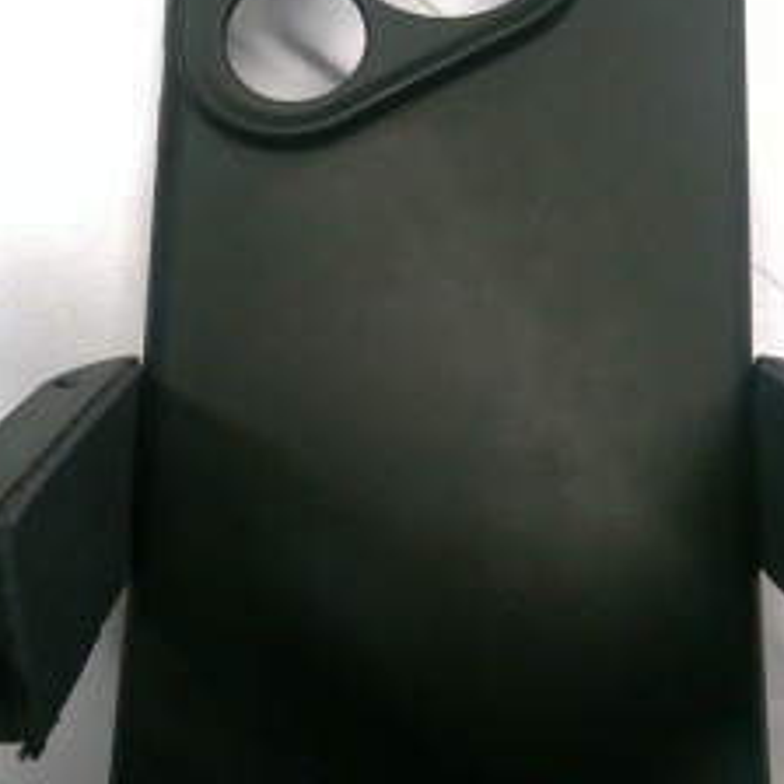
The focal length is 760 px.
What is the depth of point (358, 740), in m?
0.081
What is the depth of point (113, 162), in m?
0.109
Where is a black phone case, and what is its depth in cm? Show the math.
Position in the image: (446, 589)
Opposite edges: (145, 364), (747, 364)
Span in the image = 747 − 145 = 602 px
Real span ≈ 6.7 cm
Depth = focal length × real span / span in the image = 760 × 6.7 / 602 = 8.5 cm
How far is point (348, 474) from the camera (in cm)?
8.3
